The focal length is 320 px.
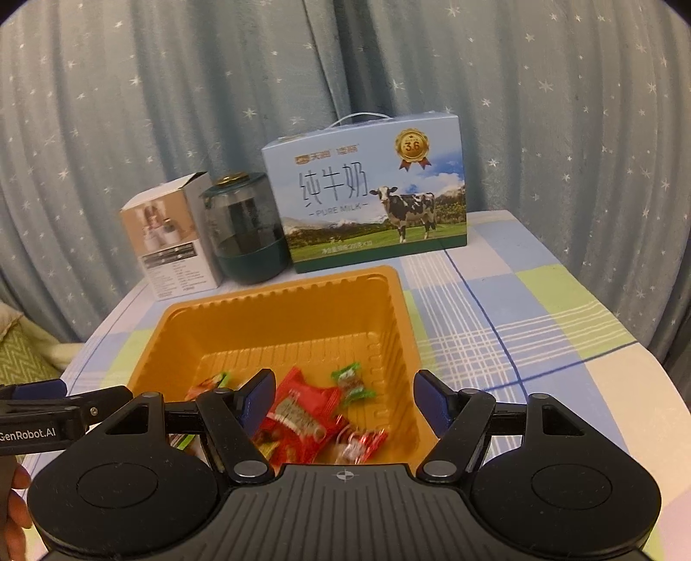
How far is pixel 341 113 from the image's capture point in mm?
503

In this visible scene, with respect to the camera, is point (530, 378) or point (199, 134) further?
point (199, 134)

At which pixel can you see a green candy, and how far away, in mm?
[352,380], 284 mm

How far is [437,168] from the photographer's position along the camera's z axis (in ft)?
1.343

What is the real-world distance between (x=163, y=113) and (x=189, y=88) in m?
0.087

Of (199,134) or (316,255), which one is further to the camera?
(199,134)

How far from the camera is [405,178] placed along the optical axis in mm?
419

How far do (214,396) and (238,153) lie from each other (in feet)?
2.251

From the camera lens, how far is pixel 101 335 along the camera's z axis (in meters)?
0.463

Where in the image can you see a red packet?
[302, 414]

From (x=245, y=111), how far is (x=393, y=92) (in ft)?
1.060

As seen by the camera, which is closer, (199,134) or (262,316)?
(262,316)

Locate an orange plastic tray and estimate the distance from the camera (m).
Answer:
(281,319), 0.343 m

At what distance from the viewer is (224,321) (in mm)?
347

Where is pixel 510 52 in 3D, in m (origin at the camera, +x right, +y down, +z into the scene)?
(0.331, -0.493, 0.440)

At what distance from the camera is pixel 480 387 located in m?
0.268

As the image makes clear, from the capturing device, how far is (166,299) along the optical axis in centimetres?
52.0

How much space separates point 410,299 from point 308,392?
0.619ft

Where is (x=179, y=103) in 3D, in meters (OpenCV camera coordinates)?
(-0.344, -0.406, 0.517)

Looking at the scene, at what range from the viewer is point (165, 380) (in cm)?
29.7
